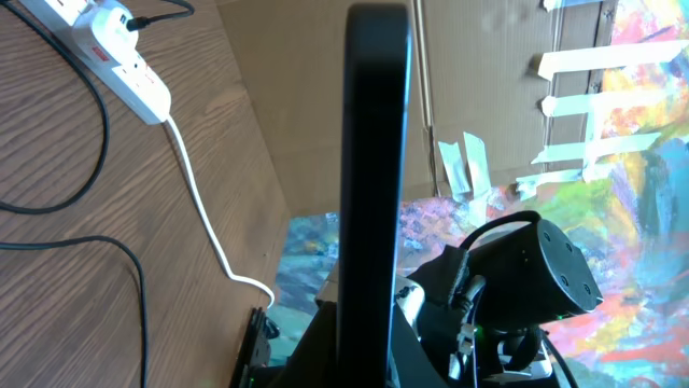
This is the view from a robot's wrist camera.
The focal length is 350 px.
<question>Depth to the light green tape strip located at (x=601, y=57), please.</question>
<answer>81 cm</answer>
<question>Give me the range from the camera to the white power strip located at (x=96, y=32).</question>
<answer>35 cm</answer>
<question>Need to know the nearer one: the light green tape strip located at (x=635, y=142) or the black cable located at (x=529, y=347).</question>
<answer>The black cable</answer>
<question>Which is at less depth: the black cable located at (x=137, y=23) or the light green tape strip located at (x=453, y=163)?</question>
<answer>The black cable</answer>
